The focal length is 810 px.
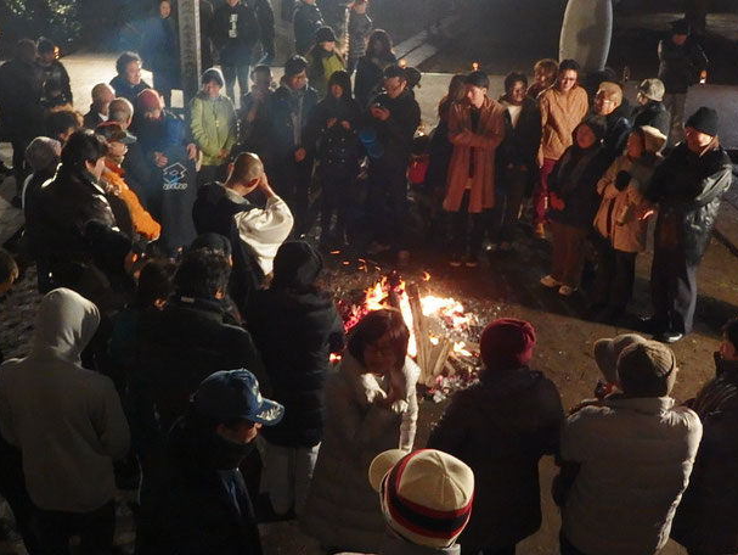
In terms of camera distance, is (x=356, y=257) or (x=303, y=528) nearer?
(x=303, y=528)

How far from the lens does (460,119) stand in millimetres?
8638

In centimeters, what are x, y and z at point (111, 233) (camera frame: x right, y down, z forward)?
(-172, -30, 540)

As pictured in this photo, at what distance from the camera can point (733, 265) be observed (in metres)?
9.67

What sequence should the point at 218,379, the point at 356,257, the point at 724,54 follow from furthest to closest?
the point at 724,54, the point at 356,257, the point at 218,379

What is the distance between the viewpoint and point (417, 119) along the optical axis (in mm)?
8956

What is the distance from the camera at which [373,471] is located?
3.34 metres

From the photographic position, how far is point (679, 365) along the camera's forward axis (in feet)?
24.6

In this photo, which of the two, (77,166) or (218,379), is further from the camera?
(77,166)

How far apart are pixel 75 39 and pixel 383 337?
17.9 meters

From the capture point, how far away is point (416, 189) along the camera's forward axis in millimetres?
11152

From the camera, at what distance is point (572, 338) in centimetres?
785

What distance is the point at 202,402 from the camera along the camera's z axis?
325cm

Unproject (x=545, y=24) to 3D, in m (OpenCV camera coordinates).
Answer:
(6.02, -8.61, 27.72)

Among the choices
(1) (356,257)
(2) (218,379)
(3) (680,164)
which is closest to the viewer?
(2) (218,379)

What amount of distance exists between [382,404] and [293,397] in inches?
32.9

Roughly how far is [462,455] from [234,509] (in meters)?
1.25

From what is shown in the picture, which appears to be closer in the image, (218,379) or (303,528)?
(218,379)

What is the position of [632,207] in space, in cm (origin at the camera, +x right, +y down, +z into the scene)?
(247, -65, 761)

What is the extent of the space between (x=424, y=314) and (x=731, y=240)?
463 centimetres

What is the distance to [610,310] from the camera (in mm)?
8189

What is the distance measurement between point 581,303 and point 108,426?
18.5 ft

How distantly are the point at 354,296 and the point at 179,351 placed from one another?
3.89 metres
